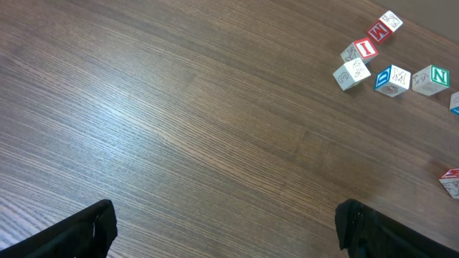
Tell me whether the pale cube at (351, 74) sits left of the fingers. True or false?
false
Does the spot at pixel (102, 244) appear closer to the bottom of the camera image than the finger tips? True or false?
true
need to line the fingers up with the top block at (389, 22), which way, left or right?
right
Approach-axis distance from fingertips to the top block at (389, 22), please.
32.1 centimetres
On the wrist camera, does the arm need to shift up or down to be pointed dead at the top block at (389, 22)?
up
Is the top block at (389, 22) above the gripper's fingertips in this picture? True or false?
true
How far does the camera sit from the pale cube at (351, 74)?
31.5 centimetres
